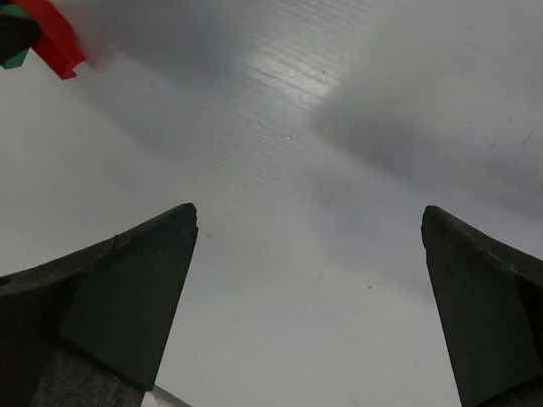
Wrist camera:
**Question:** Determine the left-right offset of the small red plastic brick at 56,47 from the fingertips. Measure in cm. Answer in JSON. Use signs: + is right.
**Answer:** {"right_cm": -13.7}

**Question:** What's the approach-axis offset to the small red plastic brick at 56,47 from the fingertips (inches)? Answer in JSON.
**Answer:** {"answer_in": 3.9}

